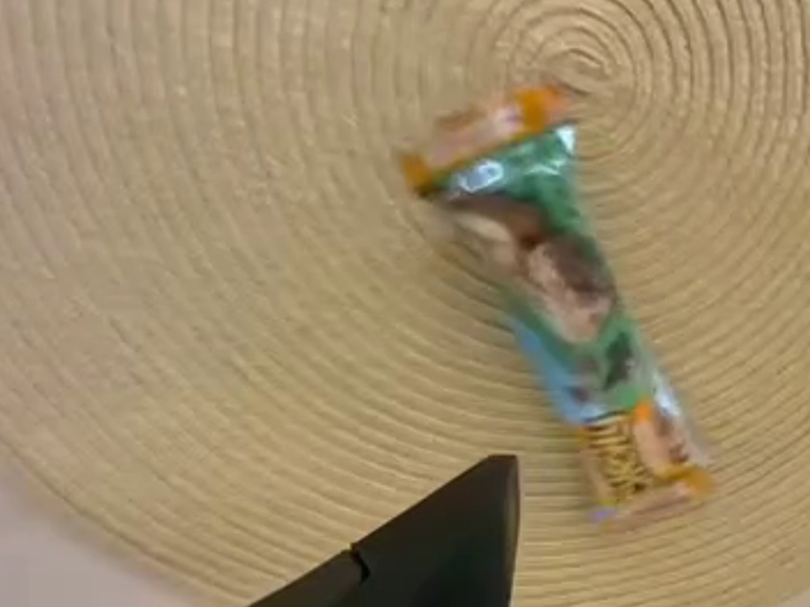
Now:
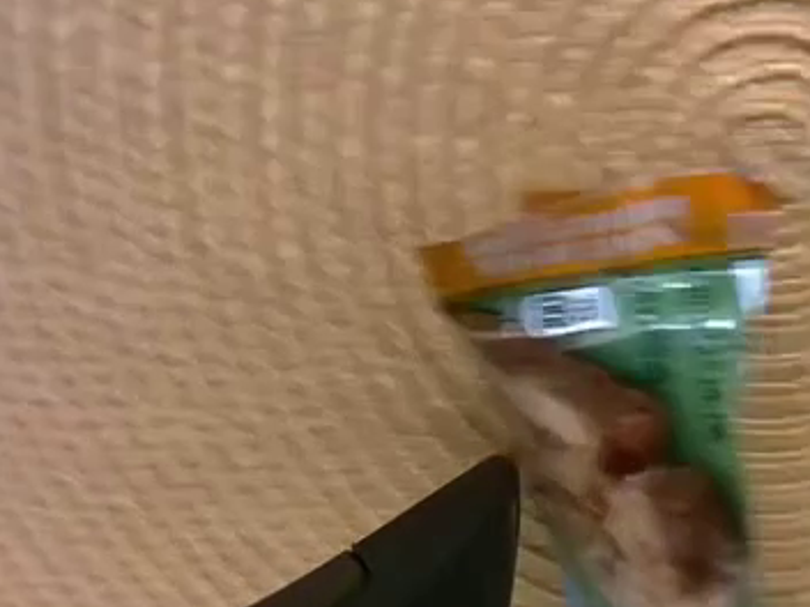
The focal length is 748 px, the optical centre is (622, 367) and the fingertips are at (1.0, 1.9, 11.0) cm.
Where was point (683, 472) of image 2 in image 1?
[561, 239]
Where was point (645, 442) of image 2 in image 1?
[538, 228]
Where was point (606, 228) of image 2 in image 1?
[484, 128]
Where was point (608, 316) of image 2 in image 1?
[500, 172]
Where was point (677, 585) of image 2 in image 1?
[578, 300]
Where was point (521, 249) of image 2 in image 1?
[446, 149]
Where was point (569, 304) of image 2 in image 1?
[479, 172]
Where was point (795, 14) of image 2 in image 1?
out of view
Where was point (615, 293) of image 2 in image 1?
[499, 160]
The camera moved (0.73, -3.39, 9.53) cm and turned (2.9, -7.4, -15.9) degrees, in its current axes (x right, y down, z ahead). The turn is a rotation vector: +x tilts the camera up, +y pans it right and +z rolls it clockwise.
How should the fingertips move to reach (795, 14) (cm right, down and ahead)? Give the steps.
Match in image 1: out of view, so can't triangulate
Estimated depth ≈ 10.3 cm
Right of the camera = (x − centre x) × depth / focal length = (795 − 622) × 10.3 / 748 = 2.4 cm
Down from the camera = (y − centre y) × depth / focal length = (14 − 367) × 10.3 / 748 = -4.9 cm
From the fingertips = (right, down, depth) − fingertips = (2.4, -4.9, 10.3) − (1.0, 1.9, 11.0) = (1.4, -6.8, -0.7) cm
Would closing now pinch that exact spot? no
